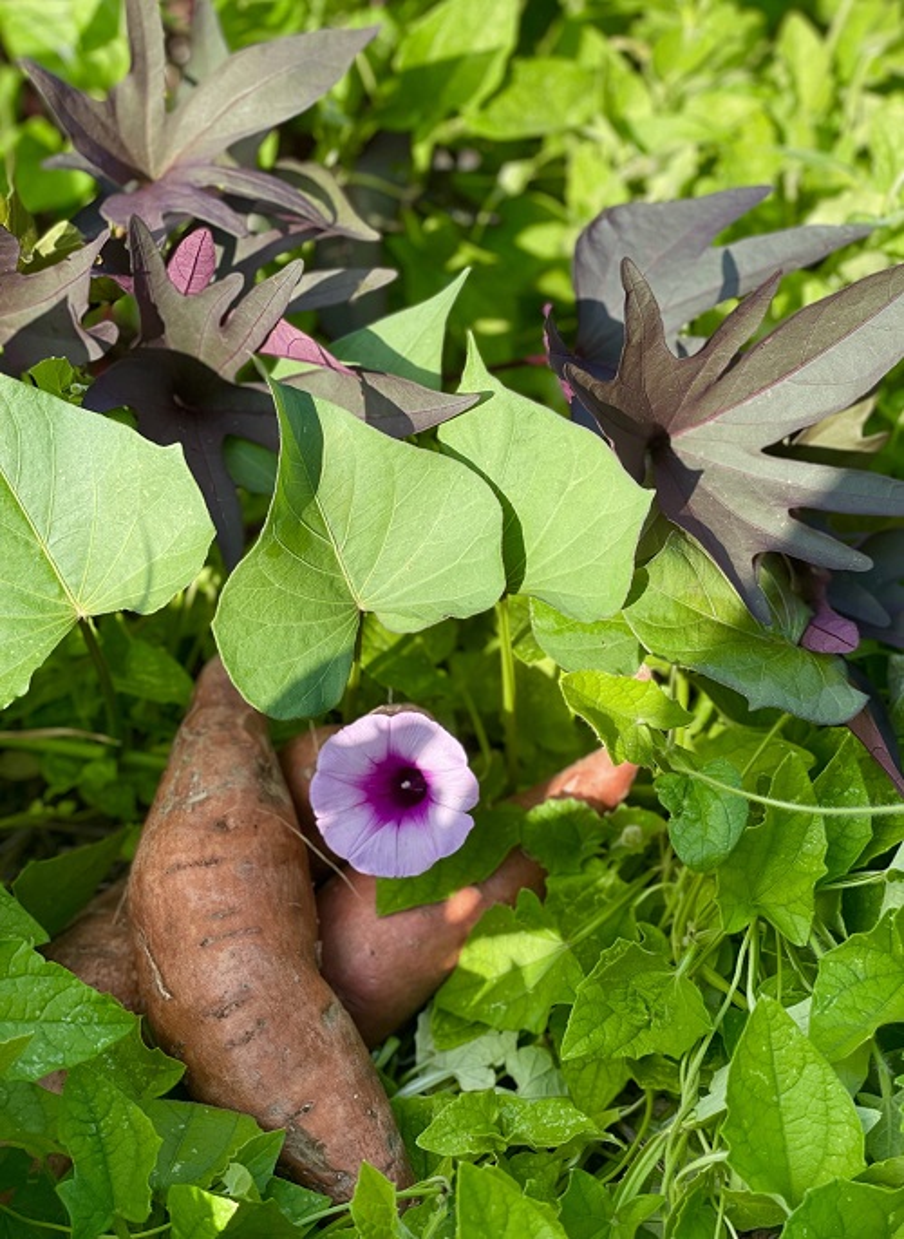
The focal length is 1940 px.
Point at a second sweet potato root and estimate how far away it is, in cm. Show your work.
Position in the image: (248, 952)
Endpoints: (205, 670), (335, 1198)
Apparent span = √((335 − 205)² + (1198 − 670)²) = 544 px
True span ≈ 17.1 cm
Distance from the camera = focal length × true span ÷ apparent span = 1940 × 17.1 ÷ 544 = 61.0 cm
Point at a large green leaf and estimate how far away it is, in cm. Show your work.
Position in the image: (351, 554)
Endpoints: (243, 691), (434, 453)
Apparent span = √((434 − 243)² + (691 − 453)²) = 305 px
True span ≈ 9.3 cm
Distance from the camera = focal length × true span ÷ apparent span = 1940 × 9.3 ÷ 305 = 59.2 cm
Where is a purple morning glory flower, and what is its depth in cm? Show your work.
Position in the image: (393, 793)
Endpoints: (384, 713), (404, 876)
Apparent span = √((404 − 384)² + (876 − 713)²) = 164 px
True span ≈ 5.1 cm
Distance from the camera = focal length × true span ÷ apparent span = 1940 × 5.1 ÷ 164 = 60.3 cm
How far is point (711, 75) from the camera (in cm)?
88.5
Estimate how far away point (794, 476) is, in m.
0.603
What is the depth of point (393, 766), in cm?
61.1
